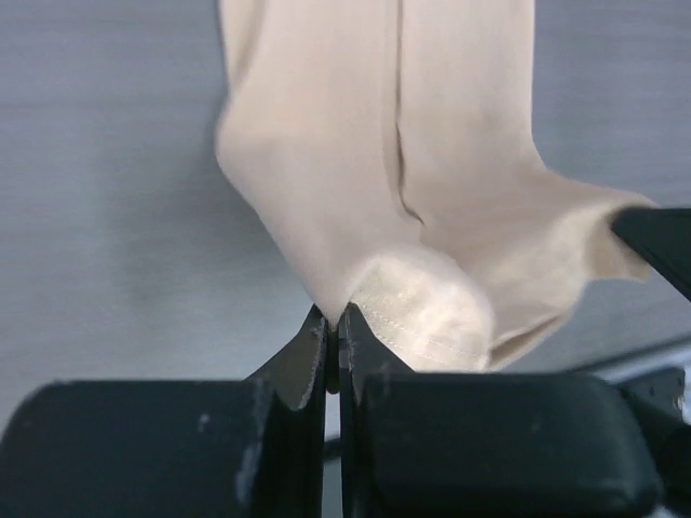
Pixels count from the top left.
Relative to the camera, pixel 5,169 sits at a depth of 0.216m.
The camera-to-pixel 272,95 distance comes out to 0.253m.
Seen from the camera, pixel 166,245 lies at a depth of 0.248m.
